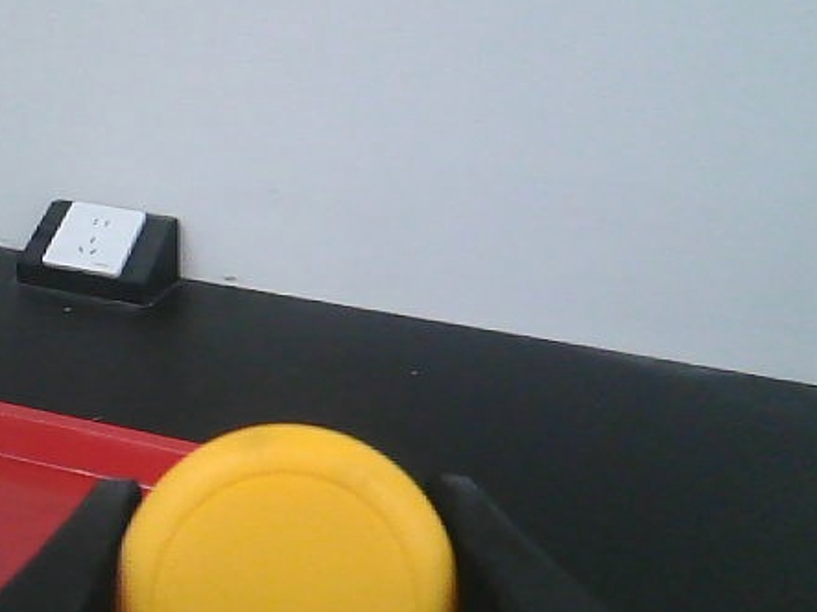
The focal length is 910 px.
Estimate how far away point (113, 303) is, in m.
0.926
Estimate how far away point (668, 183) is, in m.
0.818
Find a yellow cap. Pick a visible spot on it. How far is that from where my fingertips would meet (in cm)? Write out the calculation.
Where the fingertips would meet: pixel (279, 546), depth ≈ 12.0 cm
Yellow cap: pixel (288, 574), depth ≈ 9.3 cm
Ahead = object depth - fingertip depth = 9.3 - 12.0 = -2.7 cm
Right of the fingertips ≈ 0.1 cm
Down from the fingertips ≈ -0.4 cm
Total distance = √(ahead² + right² + down²) = √((-2.7)² + 0.1² + (-0.4)²) = 2.7 cm
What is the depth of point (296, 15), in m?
0.856
